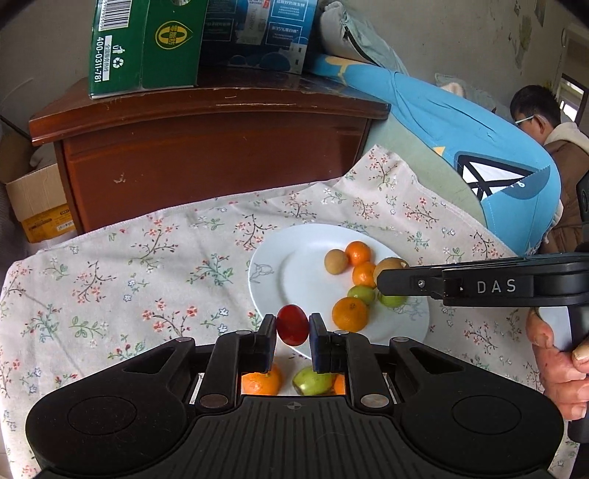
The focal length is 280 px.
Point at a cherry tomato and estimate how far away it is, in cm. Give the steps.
Position in the image: (291, 320)
Opposite edges: (292, 304), (292, 346)
Apparent size = 346 - 304 = 42 px
True size ~ 2.4 cm
Distance from the camera = focal length * true size / apparent size = 280 * 2.4 / 42 = 16.0 cm
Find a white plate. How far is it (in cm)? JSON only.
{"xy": [287, 270], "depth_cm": 29.8}
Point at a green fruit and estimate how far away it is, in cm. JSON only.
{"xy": [307, 383], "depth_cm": 19.7}
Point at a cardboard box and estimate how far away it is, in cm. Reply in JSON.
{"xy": [146, 44], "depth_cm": 17.0}
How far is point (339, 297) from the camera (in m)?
0.287
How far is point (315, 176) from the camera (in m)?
0.434
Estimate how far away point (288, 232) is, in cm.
33.4
